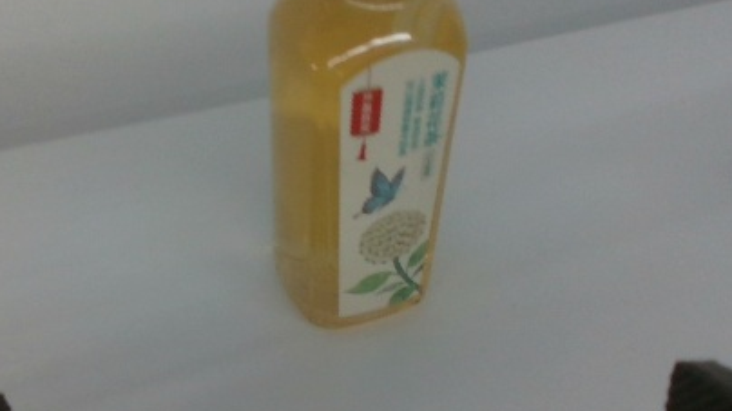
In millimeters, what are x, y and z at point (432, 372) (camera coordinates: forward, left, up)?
(331, -27, -67)

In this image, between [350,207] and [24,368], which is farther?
[24,368]

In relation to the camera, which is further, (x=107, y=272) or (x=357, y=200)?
(x=107, y=272)

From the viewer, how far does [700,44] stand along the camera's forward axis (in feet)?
1.764

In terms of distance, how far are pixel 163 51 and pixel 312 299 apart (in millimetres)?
242

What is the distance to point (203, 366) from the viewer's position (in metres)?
0.326

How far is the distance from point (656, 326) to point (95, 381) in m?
0.235

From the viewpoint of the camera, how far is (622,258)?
1.275ft

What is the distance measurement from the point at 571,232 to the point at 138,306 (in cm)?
20.6

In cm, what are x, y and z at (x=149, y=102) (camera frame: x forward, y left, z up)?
(52.0, 13.8, 6.6)

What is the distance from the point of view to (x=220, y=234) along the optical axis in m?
0.391

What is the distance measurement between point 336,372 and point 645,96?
27.3cm

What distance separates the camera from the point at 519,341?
1.137ft

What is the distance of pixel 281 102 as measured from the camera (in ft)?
0.951

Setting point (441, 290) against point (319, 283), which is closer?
point (319, 283)

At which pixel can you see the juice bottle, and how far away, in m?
(370,167), 0.287 m

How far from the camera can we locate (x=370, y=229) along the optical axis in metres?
0.306

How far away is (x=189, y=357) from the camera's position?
1.081 feet
